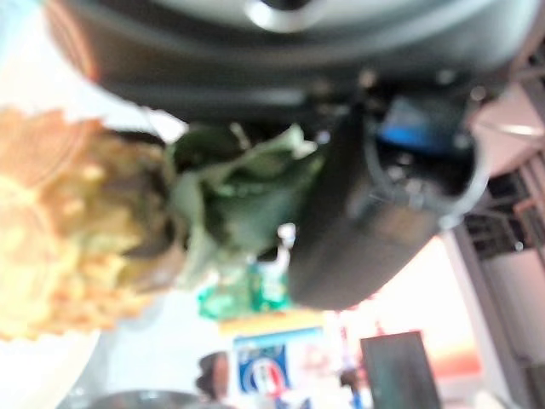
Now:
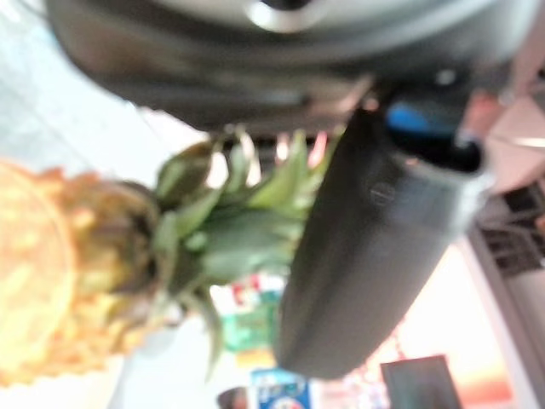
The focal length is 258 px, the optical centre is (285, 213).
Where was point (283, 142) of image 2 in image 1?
hidden
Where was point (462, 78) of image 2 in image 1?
on the gripper
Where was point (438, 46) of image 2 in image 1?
on the gripper
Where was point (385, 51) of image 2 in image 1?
on the gripper
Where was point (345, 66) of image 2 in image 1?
on the gripper
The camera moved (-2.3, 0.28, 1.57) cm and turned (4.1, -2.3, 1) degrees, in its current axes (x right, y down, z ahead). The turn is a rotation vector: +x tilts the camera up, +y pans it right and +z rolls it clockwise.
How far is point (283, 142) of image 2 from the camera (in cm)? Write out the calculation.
In image 1: hidden, so can't triangulate
Depth ~ 11.9 cm
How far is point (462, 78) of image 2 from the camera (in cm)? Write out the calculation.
In image 1: it moves with the camera, so can't triangulate
Depth ~ 5.0 cm
